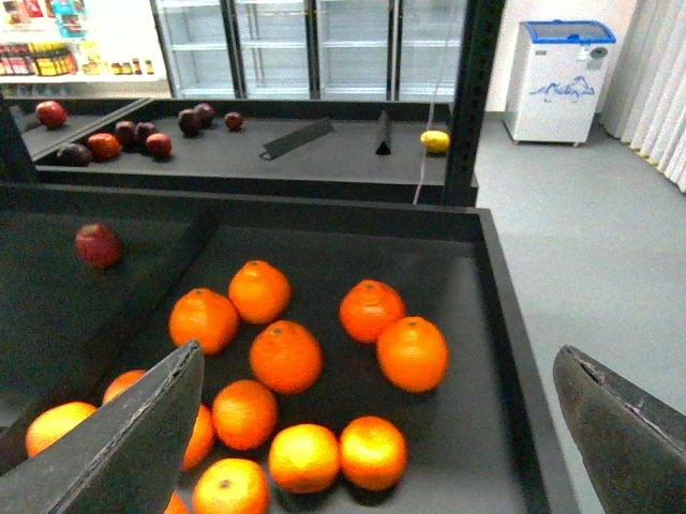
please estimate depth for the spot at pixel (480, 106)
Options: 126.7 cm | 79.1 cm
79.1 cm
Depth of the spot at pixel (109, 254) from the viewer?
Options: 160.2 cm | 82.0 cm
82.0 cm
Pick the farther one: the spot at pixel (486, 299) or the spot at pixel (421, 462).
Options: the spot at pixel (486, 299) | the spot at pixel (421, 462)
the spot at pixel (486, 299)
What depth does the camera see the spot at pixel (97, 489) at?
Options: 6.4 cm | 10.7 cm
6.4 cm
